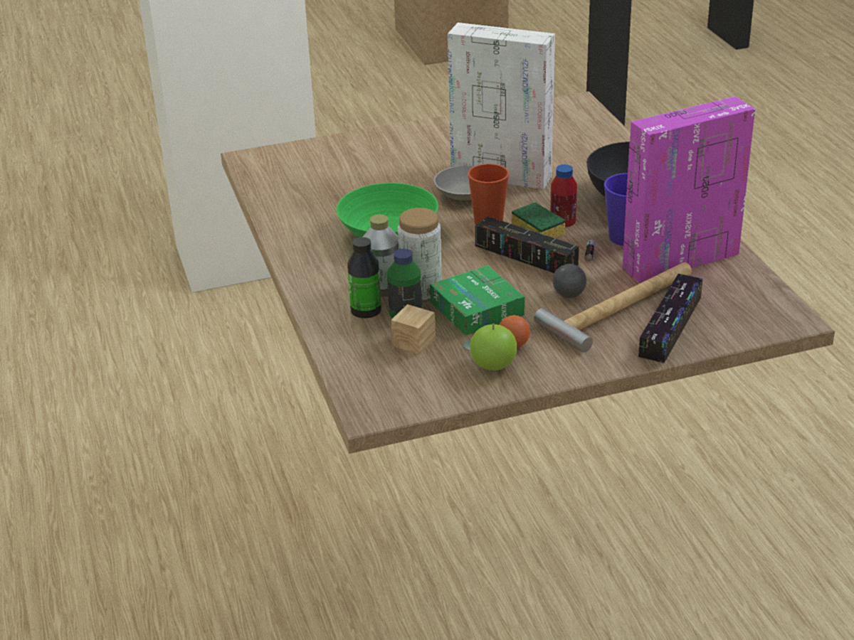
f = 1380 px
<question>Determine whether the bottle seen at x=364, y=280 is located at a distance greater than 4.9 m from the camera.</question>
<answer>no</answer>
<question>What depth does the camera see the ball seen at x=517, y=328 at? Reply in plain English.</question>
<answer>It's roughly 2.17 m from the lens.</answer>
<question>From where this photo was taken, how far away is the box seen at x=670, y=318? Reply in plain English.</question>
<answer>The camera is 2.19 m from the box seen at x=670, y=318.</answer>
<question>In this picture, how far from the camera is the surface at x=546, y=225? Reply in plain English.</question>
<answer>The depth is 2.46 m.</answer>
<question>i need the depth for the surface at x=611, y=87
Reply in plain English.</question>
<answer>About 4.65 m from the camera.</answer>
